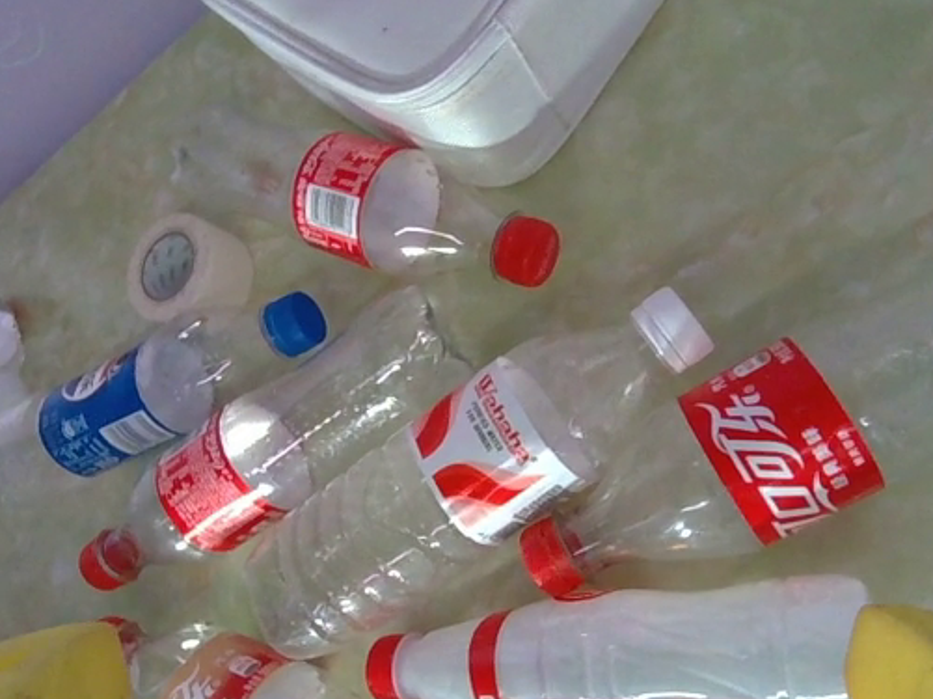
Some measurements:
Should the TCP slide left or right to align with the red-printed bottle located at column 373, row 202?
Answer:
Hmm, left.
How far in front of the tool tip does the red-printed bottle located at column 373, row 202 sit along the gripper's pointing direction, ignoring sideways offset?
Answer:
Around 0.267 m to go.
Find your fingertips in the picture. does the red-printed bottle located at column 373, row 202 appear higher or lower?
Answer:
The red-printed bottle located at column 373, row 202 is higher in the picture.
